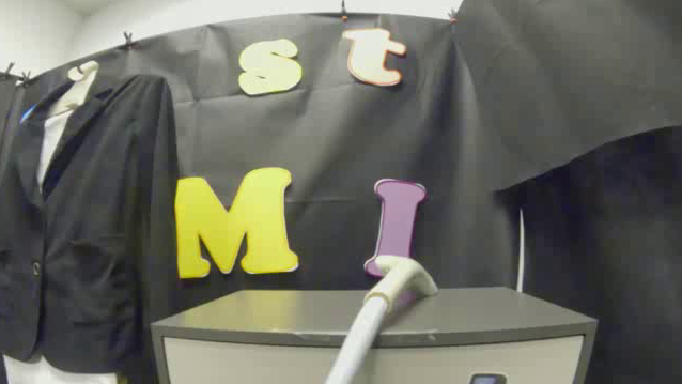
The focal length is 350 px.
direct distance the grey cabinet at pixel (465, 315)–the point at (153, 196) (metres) ... 0.507
camera-to-point at (156, 249) distance (metres) ... 0.467
depth to the black jacket at pixel (89, 220) (metres) ... 0.446
range to the grey cabinet at pixel (465, 315) (metres) ... 0.389
